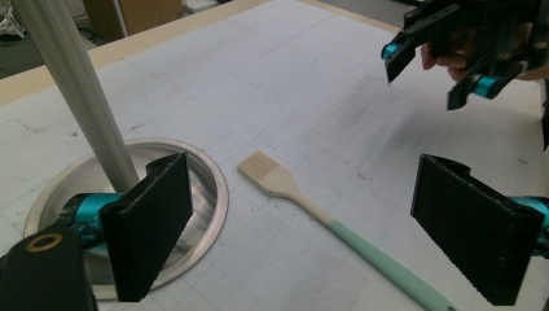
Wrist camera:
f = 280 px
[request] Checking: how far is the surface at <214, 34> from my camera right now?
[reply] approx. 45.4 centimeters
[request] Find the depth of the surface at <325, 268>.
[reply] approx. 20.5 centimeters
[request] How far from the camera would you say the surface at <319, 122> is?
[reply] approx. 32.4 centimeters
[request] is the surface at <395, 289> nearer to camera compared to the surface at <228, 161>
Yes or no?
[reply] yes
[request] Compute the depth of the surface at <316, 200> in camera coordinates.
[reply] approx. 24.7 centimeters
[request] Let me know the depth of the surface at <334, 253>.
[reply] approx. 21.4 centimeters
